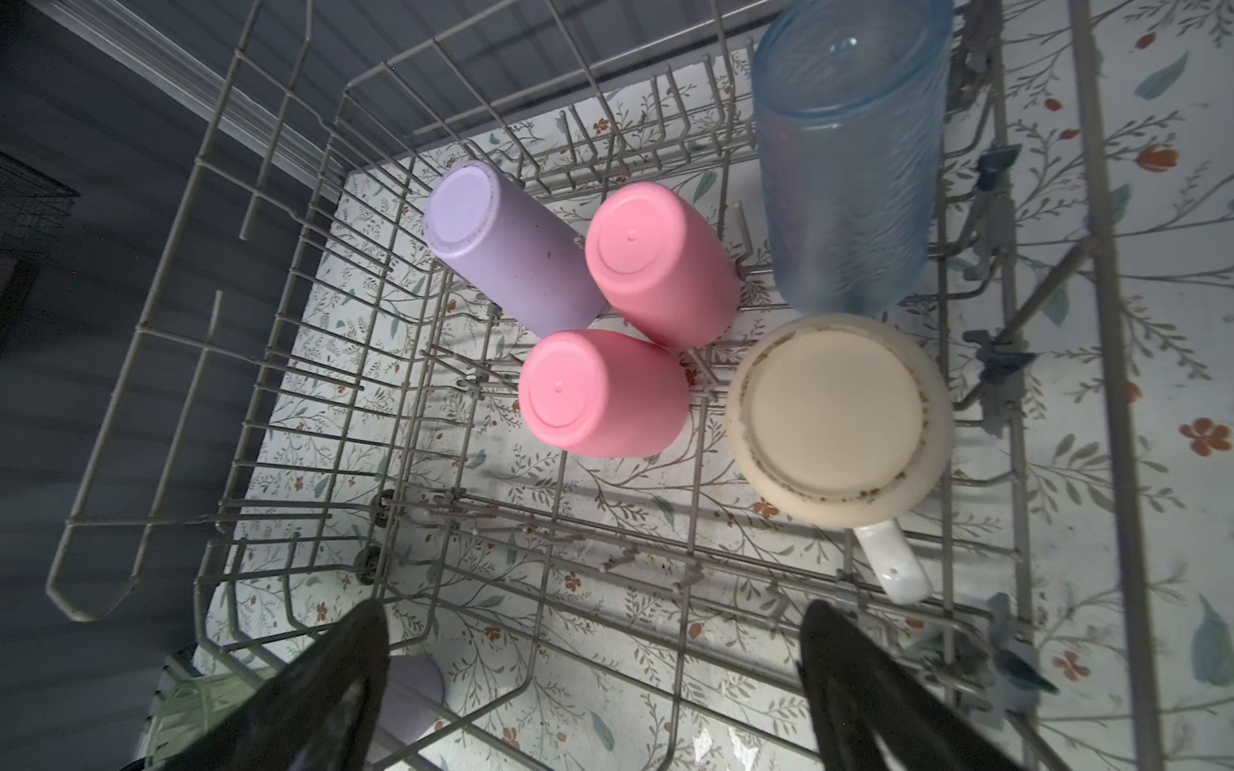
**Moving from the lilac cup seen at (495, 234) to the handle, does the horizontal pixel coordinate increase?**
Yes.

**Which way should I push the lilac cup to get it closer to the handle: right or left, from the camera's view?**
Right.

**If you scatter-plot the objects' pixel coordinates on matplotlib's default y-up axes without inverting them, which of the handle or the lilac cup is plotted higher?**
The handle.

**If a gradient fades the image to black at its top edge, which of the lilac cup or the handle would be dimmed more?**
The lilac cup.

